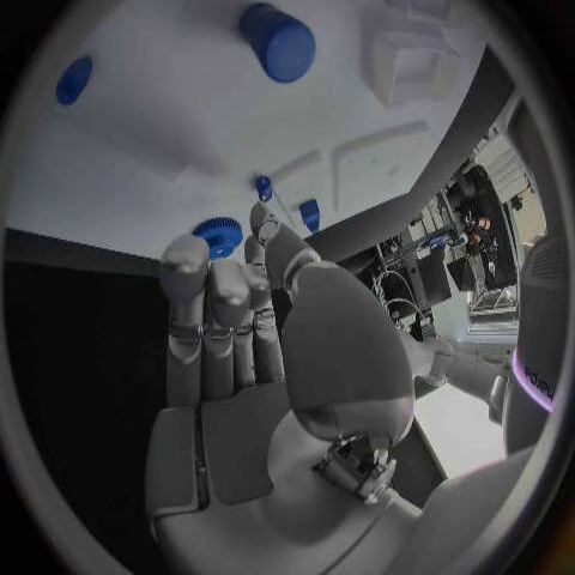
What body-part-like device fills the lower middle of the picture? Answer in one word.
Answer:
Hand
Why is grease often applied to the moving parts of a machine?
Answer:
It reduces friction and wear between the parts.
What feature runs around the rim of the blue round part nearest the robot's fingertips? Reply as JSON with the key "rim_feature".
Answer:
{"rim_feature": "teeth"}
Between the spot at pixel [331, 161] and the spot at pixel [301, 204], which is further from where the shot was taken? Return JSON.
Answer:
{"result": "spot at pixel [301, 204]"}
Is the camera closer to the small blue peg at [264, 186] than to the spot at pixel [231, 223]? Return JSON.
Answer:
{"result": true}
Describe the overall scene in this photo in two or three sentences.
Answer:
A grey robotic hand with jointed fingers reaches toward a white surface that holds several blue parts, including a cylinder and a toothed piece. The view is through a round, wide-angle lens with dark edges. Cables and equipment can be seen in the background on the right.
